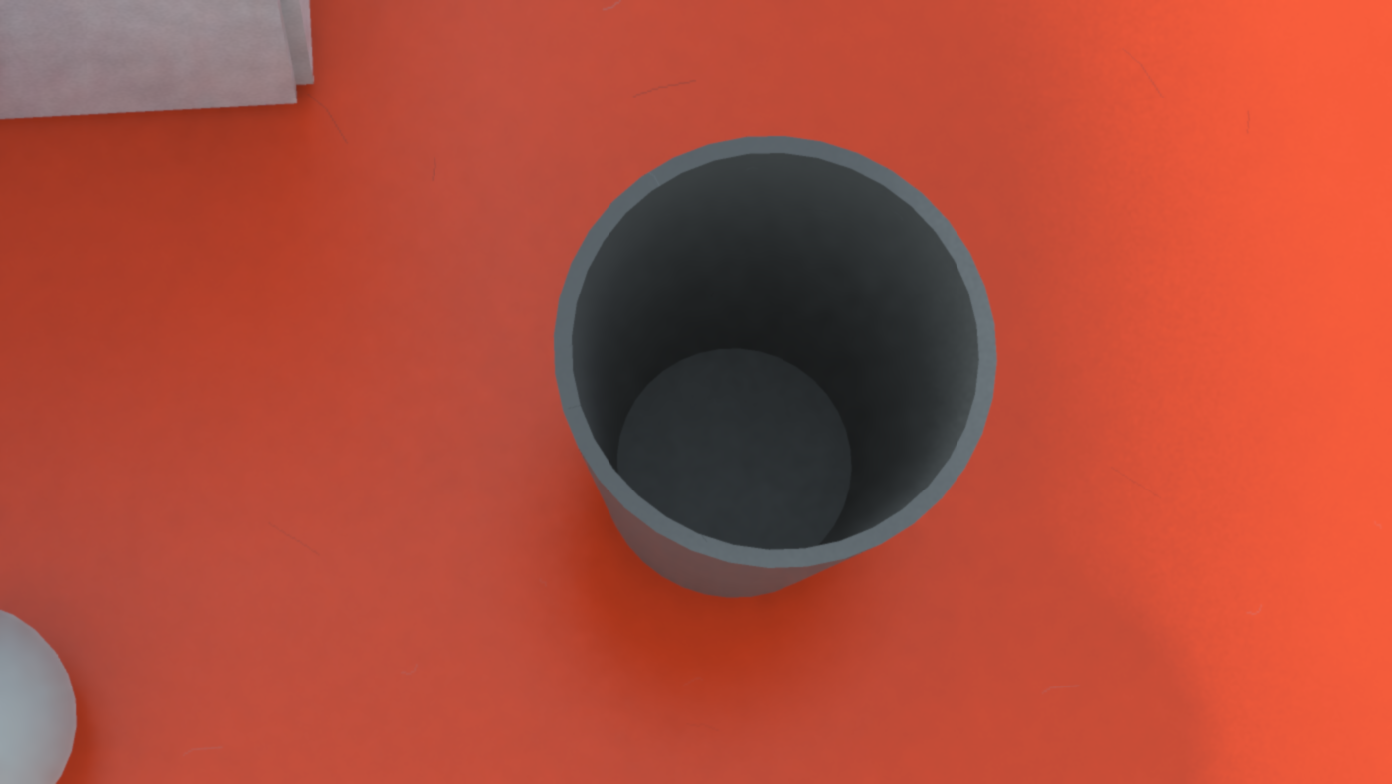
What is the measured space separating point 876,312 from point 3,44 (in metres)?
0.168

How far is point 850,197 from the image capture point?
537 mm

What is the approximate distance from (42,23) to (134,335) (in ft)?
0.234

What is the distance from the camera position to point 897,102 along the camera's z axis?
24.89 inches

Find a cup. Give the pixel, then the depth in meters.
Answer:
[772,361], 0.614 meters

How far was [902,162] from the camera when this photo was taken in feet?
2.065

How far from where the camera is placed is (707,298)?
0.587m

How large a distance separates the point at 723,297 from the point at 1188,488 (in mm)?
103

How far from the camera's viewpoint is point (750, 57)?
24.90 inches

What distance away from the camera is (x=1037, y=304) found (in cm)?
62.4

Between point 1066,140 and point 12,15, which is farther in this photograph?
point 1066,140

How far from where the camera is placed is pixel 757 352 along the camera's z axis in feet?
2.015

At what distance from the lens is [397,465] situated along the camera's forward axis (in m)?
0.609

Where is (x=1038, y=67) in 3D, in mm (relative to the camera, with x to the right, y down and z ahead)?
(70, -66, 636)

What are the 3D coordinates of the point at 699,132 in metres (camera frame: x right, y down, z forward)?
(0.001, -0.052, 0.628)

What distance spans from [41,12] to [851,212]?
15.1 centimetres

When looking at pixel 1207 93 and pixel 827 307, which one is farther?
pixel 1207 93
